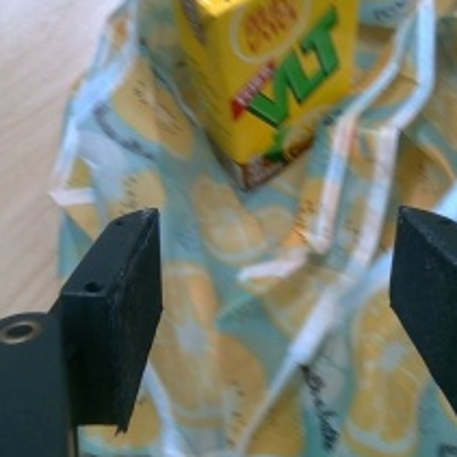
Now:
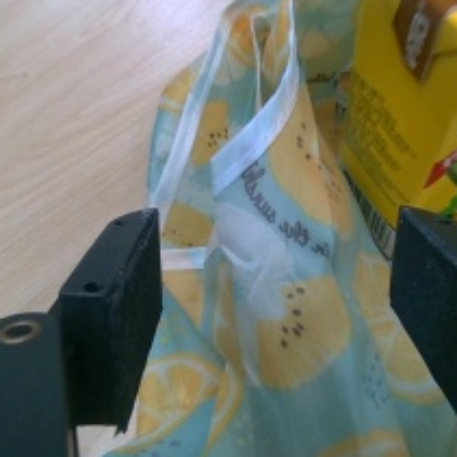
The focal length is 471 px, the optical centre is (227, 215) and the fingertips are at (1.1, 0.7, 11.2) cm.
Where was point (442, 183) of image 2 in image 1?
[250, 119]
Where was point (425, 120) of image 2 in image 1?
[215, 71]
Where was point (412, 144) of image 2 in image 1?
[217, 90]
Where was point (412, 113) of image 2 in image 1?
[210, 68]
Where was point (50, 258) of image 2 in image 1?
out of view
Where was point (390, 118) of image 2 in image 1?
[205, 76]
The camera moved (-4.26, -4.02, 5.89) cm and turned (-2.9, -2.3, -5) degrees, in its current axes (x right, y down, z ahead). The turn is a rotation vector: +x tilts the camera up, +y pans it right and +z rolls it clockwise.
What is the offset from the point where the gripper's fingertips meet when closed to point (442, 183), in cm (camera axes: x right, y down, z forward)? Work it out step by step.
In image 1: (250, 119)
Lens distortion: small
Corrected for the turn = (250, 119) rotated by (2.9, 2.3, 5) degrees = (279, 97)
Shift in x = 279 − 442 = -163 px
Pixels from centre = 279 − 227 = 52 px
Depth = (focal length × move right − pixels from centre × move ahead) ÷ shift = (471 × (-4.26) − 52 × 5.89) ÷ (-163) = (-2006.46 − 306.28) ÷ (-163) = -2312.74 ÷ (-163) = 14.2 cm
Right of the camera = (x − centre x) × depth ÷ focal length = (442 − 227) × 14.2 ÷ 471 = 6.5 cm
Down from the camera = (y − centre y) × depth ÷ focal length = (183 − 215) × 14.2 ÷ 471 = -1.0 cm
Offset = (right, down, depth) − fingertips = (6.5, -1.0, 14.2) − (1.1, 0.7, 11.2) = (5.4, -1.7, 3.0) cm
Between the fingers? no
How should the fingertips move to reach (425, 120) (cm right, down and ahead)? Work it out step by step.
In image 1: (215, 71)
Lens distortion: small
Corrected for the turn = (215, 71) rotated by (2.9, 2.3, 5) degrees = (248, 45)
Shift in x = 248 − 425 = -177 px
Pixels from centre = 248 − 227 = 21 px
Depth = (focal length × move right − pixels from centre × move ahead) ÷ shift = (471 × (-4.26) − 21 × 5.89) ÷ (-177) = (-2006.46 − 123.69) ÷ (-177) = -2130.15 ÷ (-177) = 12.0 cm
Right of the camera = (x − centre x) × depth ÷ focal length = (425 − 227) × 12.0 ÷ 471 = 5.0 cm
Down from the camera = (y − centre y) × depth ÷ focal length = (120 − 215) × 12.0 ÷ 471 = -2.4 cm
Offset = (right, down, depth) − fingertips = (5.0, -2.4, 12.0) − (1.1, 0.7, 11.2) = (3.9, -3.1, 0.8) cm
Between the fingers? no
